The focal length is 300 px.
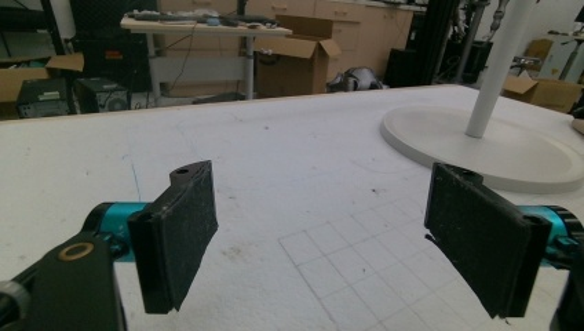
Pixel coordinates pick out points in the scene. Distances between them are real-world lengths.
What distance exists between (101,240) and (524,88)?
3.093m

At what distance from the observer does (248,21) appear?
1.636 m

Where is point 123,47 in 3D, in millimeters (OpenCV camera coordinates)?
(-1249, -872, 2196)

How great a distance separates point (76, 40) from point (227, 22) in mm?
1389

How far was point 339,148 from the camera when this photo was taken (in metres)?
0.316

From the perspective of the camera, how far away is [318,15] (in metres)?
2.676

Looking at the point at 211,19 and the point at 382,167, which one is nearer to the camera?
the point at 382,167

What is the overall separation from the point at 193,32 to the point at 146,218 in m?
1.500

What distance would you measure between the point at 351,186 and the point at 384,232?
5.6 centimetres

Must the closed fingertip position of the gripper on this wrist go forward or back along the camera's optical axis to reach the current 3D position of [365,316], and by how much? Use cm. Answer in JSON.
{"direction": "forward", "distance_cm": 3.4}

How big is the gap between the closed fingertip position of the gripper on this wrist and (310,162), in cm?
17.1

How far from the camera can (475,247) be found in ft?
0.262

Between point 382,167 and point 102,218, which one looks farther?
point 382,167

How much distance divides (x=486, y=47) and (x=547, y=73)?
0.687 meters

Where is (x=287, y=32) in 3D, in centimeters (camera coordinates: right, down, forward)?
(-2.5, -68.1, 152.8)

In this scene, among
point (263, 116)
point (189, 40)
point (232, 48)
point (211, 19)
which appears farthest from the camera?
point (232, 48)

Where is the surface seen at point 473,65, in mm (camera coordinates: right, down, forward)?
(2075, -1146, 3403)

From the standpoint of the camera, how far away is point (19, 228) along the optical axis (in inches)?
7.16

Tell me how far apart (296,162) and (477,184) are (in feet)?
0.666

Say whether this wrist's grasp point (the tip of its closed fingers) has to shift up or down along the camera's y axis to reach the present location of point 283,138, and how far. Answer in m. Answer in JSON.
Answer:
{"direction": "up", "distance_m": 0.037}

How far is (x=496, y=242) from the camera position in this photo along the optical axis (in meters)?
0.072

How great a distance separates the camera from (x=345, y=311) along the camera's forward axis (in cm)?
14.9

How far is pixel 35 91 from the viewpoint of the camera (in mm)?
1253

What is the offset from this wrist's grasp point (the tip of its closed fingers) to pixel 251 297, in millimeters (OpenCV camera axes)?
(-30, 60, 39)

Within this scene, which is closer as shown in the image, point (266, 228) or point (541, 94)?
point (266, 228)

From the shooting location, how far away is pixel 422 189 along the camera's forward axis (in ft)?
0.835

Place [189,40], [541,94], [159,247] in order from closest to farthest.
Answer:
[159,247] < [189,40] < [541,94]
